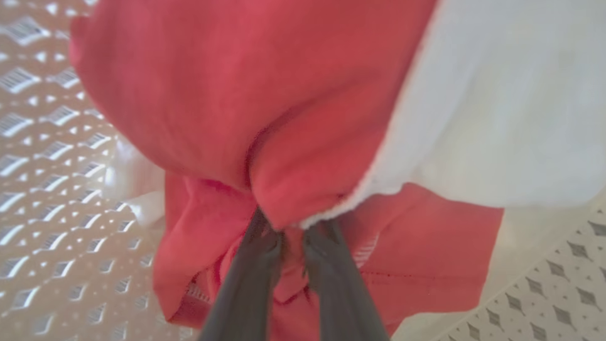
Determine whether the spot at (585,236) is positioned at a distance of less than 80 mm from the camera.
no
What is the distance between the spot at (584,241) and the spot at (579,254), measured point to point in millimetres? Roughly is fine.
7
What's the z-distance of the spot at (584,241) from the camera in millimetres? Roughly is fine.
135
